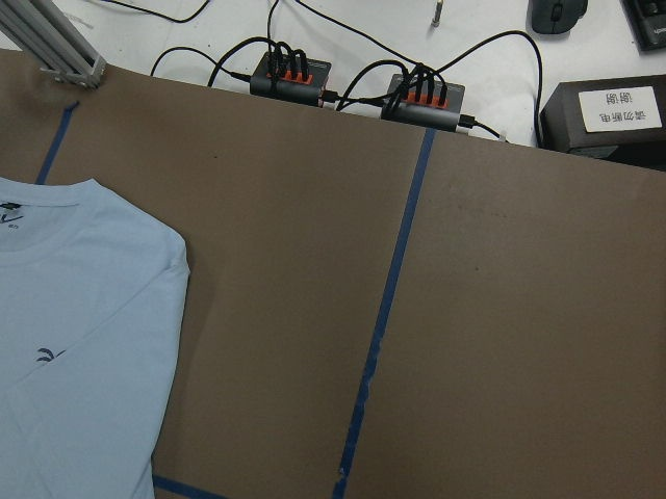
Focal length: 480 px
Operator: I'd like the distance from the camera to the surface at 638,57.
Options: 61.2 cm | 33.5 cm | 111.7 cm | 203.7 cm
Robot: 61.2 cm
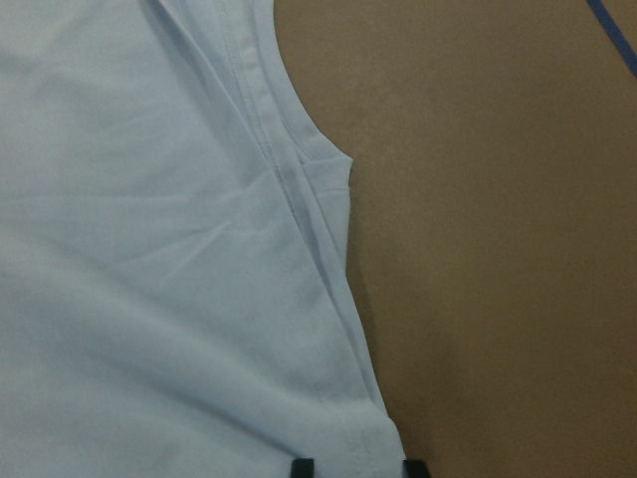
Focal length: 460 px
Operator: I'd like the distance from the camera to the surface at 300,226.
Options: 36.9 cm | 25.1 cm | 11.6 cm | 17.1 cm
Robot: 25.1 cm
